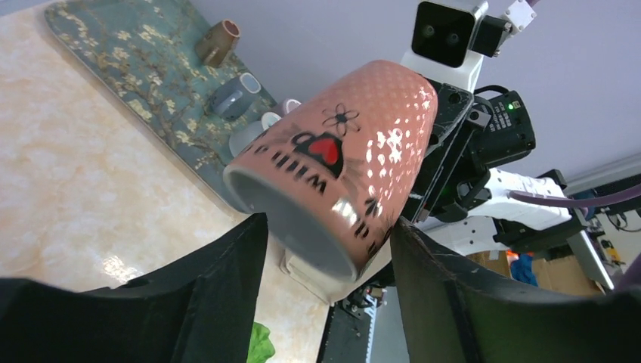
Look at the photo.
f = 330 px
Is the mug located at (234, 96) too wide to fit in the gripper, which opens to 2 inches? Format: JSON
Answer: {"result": true}
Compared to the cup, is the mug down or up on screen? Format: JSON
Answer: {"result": "up"}
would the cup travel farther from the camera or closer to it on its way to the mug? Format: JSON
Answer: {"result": "farther"}
